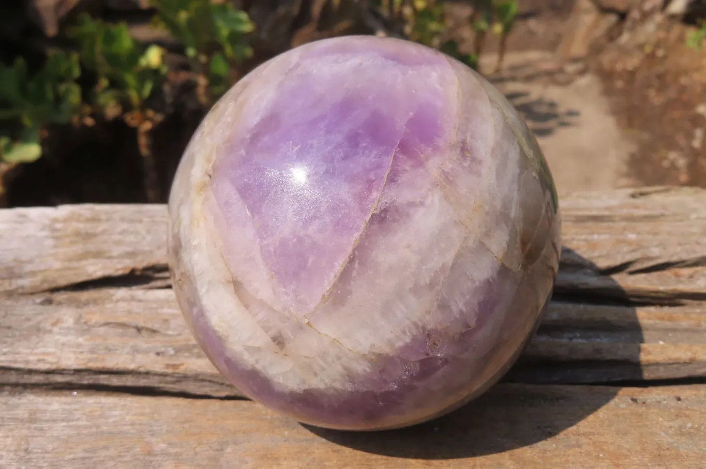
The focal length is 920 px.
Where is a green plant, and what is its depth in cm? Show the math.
Pixel: (123, 82)
Opposite edges: (87, 14), (159, 199)
Size in pixels = √((159 - 87)² + (199 - 14)²) = 199 px
True size ≈ 11.6 cm
Depth = focal length × true size / size in pixels = 920 × 11.6 / 199 = 53.6 cm
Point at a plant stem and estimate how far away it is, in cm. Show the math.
Pixel: (148, 162)
Opposite edges: (143, 121), (154, 202)
Size in pixels = √((154 - 143)² + (202 - 121)²) = 82 px
True size ≈ 5.2 cm
Depth = focal length × true size / size in pixels = 920 × 5.2 / 82 = 58.3 cm
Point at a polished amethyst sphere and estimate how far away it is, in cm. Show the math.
Pixel: (361, 233)
Opposite edges: (339, 426), (387, 39)
Size in pixels = √((387 - 339)² + (426 - 39)²) = 390 px
True size ≈ 11.9 cm
Depth = focal length × true size / size in pixels = 920 × 11.9 / 390 = 28.1 cm
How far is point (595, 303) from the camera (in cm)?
37.9
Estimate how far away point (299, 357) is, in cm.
28.2
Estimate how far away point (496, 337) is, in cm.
28.6
